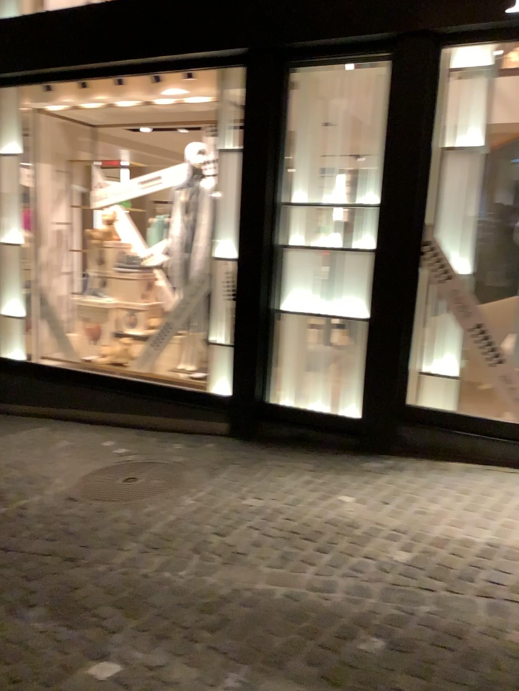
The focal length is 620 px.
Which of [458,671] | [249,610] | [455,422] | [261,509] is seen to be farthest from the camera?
[455,422]

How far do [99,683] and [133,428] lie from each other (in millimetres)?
3026

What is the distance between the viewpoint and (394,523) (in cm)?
312

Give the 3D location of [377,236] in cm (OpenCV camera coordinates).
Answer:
(76, -70, 400)

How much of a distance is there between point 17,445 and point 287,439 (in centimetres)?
203

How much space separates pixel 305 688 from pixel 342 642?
287 mm

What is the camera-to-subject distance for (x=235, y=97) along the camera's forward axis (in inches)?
169

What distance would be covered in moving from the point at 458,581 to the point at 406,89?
2864mm

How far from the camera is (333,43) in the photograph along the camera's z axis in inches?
152

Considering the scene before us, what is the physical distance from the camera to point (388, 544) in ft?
9.59

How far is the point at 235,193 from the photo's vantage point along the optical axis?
14.4 ft

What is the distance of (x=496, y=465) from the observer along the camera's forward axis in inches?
152

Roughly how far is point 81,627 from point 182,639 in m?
0.39

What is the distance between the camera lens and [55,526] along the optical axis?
3.25 m

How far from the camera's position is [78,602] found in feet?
8.10

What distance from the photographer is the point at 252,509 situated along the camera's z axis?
3384mm

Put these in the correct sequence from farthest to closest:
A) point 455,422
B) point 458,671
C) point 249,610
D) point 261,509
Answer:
1. point 455,422
2. point 261,509
3. point 249,610
4. point 458,671

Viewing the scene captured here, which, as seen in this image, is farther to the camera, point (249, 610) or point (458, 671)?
point (249, 610)

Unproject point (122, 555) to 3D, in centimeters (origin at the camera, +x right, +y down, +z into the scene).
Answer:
(-64, 99, 289)

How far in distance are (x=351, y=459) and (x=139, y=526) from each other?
1.50 meters

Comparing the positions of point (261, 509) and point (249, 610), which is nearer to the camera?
point (249, 610)

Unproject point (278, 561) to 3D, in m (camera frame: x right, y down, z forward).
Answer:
(0.09, 0.98, 2.81)
